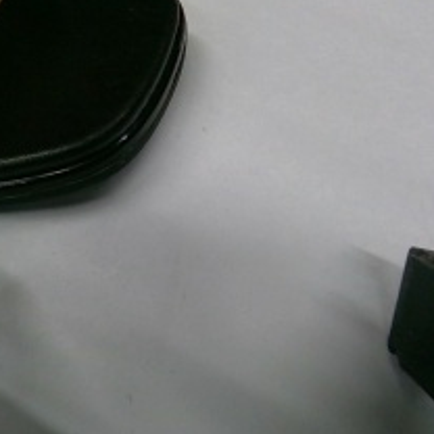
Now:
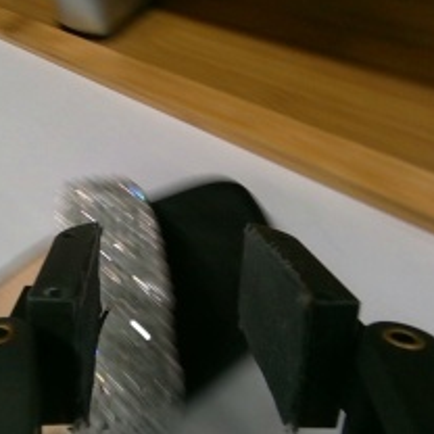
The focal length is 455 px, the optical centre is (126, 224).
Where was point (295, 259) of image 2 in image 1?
on the gripper
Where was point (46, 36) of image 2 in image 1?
out of view
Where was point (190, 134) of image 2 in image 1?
out of view
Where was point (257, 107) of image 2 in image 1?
out of view
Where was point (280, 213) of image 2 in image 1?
out of view
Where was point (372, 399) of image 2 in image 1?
on the gripper
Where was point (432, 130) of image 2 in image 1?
out of view
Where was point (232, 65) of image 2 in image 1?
out of view
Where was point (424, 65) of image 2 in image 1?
out of view
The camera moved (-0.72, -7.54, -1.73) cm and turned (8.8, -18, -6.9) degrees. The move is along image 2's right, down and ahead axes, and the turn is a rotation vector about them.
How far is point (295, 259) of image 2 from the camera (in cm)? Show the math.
Match in image 1: it moves with the camera, so can't triangulate
Depth ≈ 8.1 cm
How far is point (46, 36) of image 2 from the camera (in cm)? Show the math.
Match in image 1: out of view, so can't triangulate
Depth ≈ 30.4 cm
